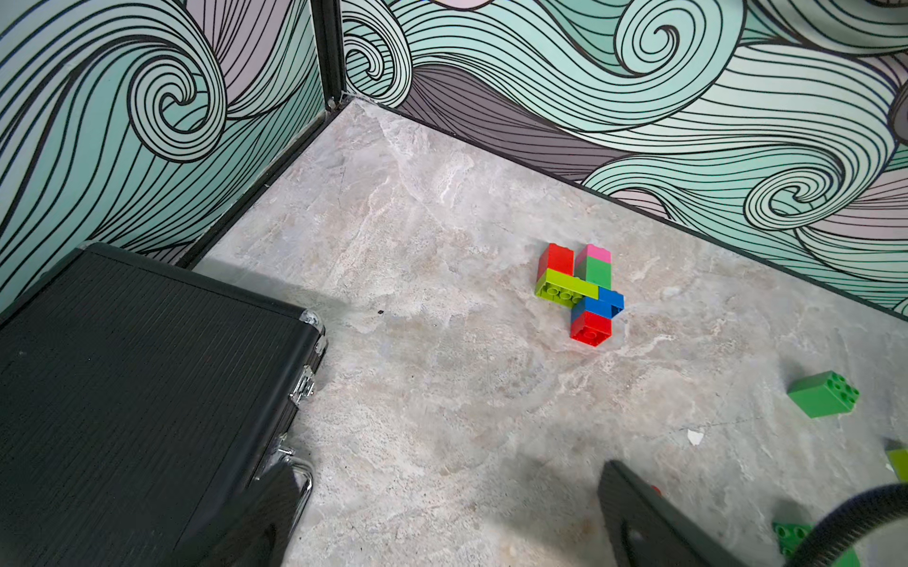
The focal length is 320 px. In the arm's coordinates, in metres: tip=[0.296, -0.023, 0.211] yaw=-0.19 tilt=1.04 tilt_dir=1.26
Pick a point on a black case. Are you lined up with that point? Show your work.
Black case: pixel (123, 392)
Where the gripper would land if it went straight down: (401, 492)
Gap right in the image ≈ -0.197 m
Gap up in the image ≈ 0.053 m
Image right, in the arm's axes = (cos(yaw), sin(yaw)) = (cos(-0.19), sin(-0.19)) = (0.982, -0.189)
Image up, in the arm's axes = (-sin(yaw), cos(yaw)) = (0.189, 0.982)
Move = gap right * image right + gap up * image up = -0.197 * (0.982, -0.189) + 0.053 * (0.189, 0.982) = (-0.183, 0.089) m
New position = tip + move = (0.296, -0.023) + (-0.183, 0.089) = (0.113, 0.066) m
Distance to move = sqrt((-0.183)^2 + 0.089^2) = 0.203 m
Lined up (within 0.02 m)? 0.203 >= 0.02, so no
